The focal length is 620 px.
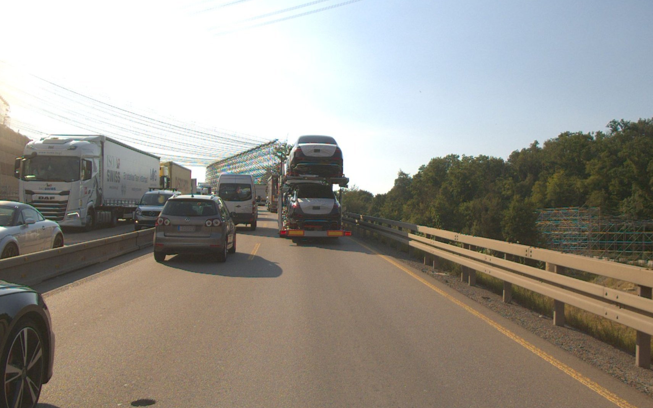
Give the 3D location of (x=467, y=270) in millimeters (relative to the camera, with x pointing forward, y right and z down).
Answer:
(12773, 2895, 1313)

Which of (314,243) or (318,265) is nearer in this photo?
(318,265)

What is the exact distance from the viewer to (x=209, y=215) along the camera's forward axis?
47.8 ft

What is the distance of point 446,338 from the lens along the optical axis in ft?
23.2

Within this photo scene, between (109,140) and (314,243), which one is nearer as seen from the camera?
(314,243)

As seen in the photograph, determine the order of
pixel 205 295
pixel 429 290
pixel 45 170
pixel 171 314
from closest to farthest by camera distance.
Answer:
1. pixel 171 314
2. pixel 205 295
3. pixel 429 290
4. pixel 45 170

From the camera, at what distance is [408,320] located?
26.7 feet

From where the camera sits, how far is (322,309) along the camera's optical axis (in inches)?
350

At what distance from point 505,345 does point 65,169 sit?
23776mm

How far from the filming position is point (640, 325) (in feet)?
19.3

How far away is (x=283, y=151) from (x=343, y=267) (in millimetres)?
11933

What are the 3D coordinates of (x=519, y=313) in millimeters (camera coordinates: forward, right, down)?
(8852, 2741, 1483)

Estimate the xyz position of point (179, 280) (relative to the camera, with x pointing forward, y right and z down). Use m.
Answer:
(11.55, -2.75, 1.37)

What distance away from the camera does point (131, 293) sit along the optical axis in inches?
387

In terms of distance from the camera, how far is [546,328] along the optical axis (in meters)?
7.80

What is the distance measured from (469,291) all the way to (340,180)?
13.8 meters

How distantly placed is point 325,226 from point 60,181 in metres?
10.7

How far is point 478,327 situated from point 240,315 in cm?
307

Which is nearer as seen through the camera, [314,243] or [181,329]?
[181,329]

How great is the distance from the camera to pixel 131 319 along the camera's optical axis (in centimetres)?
776

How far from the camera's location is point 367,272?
44.3ft

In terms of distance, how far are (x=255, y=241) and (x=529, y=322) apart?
15166mm

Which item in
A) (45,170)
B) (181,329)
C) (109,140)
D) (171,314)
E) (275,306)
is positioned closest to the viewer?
(181,329)
